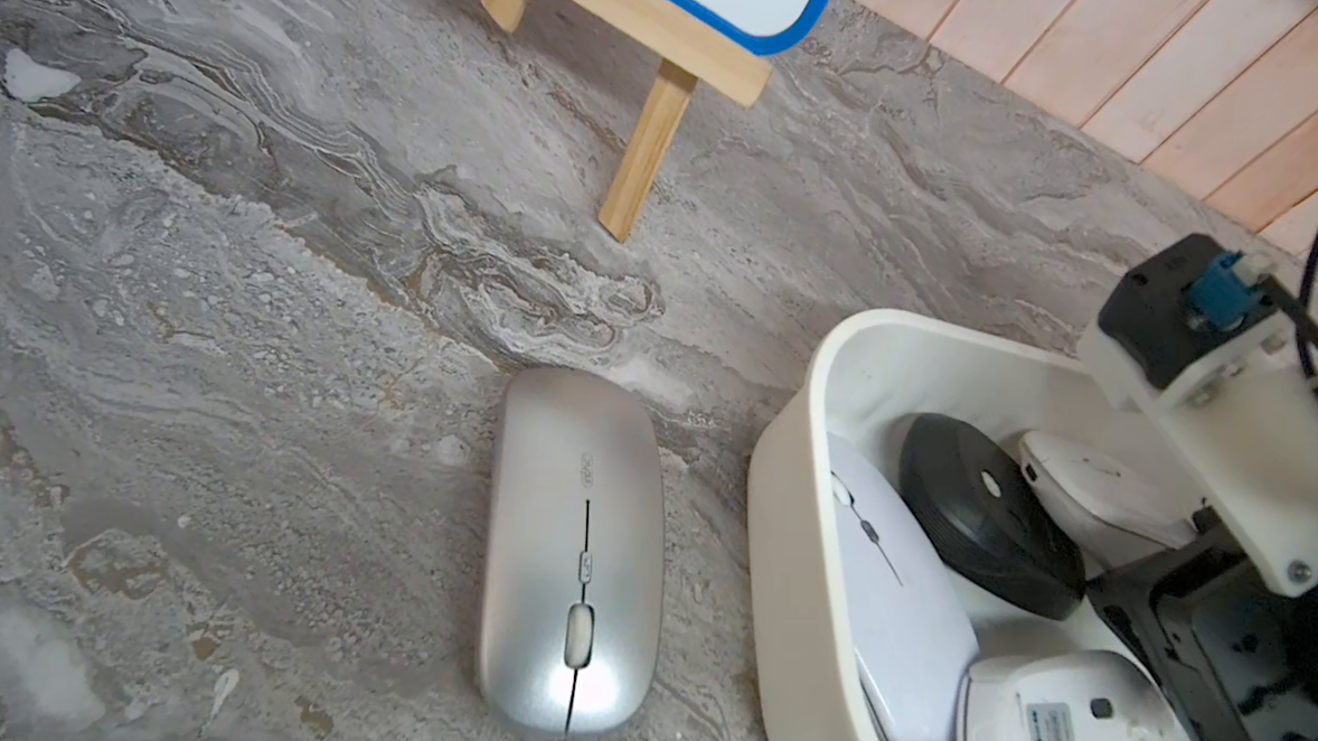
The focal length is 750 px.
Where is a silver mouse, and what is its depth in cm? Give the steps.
Pixel: (575, 549)
Opposite edges: (561, 732), (591, 373)
Span in pixels = sqrt((591 - 561)^2 + (732 - 373)^2) = 360 px
Real span: about 10.5 cm
Distance from the camera = focal length * real span / span in pixels = 750 * 10.5 / 360 = 21.9 cm
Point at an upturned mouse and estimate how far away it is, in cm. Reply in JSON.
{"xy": [1064, 727], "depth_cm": 24.1}
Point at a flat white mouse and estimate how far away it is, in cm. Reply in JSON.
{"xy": [901, 611], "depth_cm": 25.4}
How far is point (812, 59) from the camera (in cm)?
43.2
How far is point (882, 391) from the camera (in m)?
0.28
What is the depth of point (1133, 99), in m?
0.53
